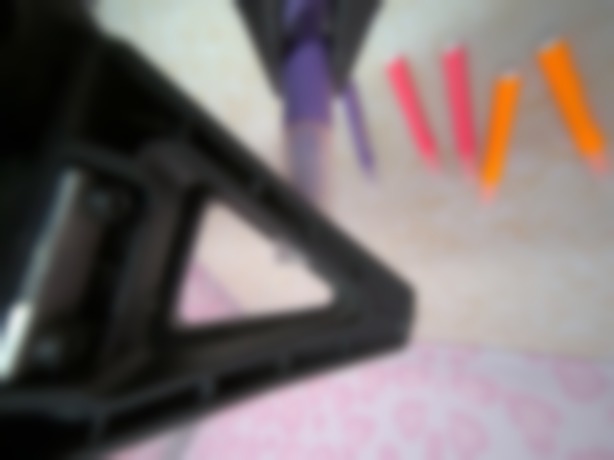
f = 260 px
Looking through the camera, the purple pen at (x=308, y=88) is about 0.070 m away.
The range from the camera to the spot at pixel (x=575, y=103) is 0.201 m.
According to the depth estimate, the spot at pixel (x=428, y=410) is 0.458 m from the camera.
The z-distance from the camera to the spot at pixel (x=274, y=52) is 0.066 m.
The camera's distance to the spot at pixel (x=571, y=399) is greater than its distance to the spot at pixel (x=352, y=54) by 0.305 m.
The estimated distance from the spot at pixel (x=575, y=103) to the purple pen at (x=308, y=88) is 0.257 m.
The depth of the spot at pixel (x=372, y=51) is 0.254 m.
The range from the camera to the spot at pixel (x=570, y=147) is 0.229 m.
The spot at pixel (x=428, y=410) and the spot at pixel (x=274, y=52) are 0.568 m apart.
